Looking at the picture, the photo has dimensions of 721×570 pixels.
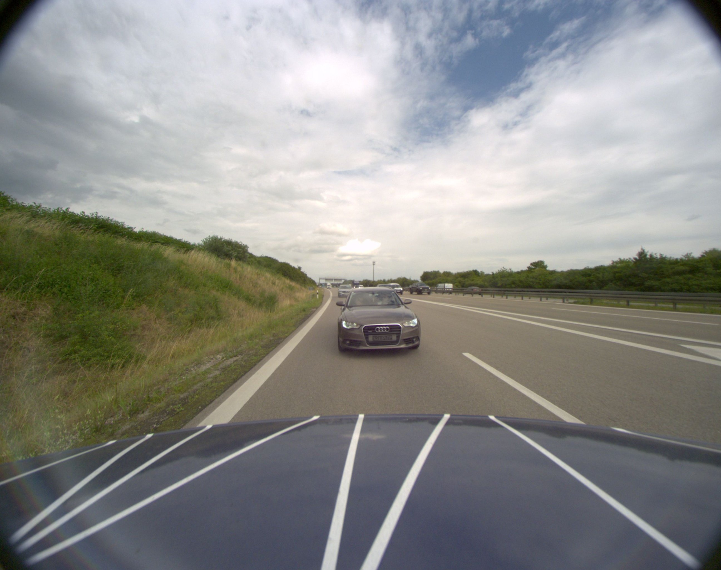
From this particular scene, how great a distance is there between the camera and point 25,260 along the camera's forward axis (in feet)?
24.6

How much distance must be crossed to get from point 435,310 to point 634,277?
32926 mm

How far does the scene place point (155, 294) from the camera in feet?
31.8

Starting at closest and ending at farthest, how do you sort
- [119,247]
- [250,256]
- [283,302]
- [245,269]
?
[119,247], [283,302], [245,269], [250,256]

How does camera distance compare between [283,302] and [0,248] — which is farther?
[283,302]

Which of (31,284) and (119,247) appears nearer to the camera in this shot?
(31,284)

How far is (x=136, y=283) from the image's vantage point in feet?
30.9

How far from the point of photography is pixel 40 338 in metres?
5.37

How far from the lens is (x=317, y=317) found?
43.3ft

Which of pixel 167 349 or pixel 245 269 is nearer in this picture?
pixel 167 349

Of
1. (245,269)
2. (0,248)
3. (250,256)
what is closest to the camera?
(0,248)

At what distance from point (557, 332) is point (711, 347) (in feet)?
9.44

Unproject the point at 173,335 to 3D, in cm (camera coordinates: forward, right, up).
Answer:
(872, -648, -163)

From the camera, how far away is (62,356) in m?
5.38

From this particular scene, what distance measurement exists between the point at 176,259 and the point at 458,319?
18009mm

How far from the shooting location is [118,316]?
7.55 meters

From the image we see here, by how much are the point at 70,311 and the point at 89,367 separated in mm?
2109

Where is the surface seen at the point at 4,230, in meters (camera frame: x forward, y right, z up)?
(8.30, -11.71, 1.88)

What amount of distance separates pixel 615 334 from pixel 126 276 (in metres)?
16.2

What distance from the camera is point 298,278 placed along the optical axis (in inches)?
2527

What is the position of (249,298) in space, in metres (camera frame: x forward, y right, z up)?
(17.36, -7.72, -0.73)

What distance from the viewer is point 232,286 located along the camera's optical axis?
1735 centimetres

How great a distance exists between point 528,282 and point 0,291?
5562 cm
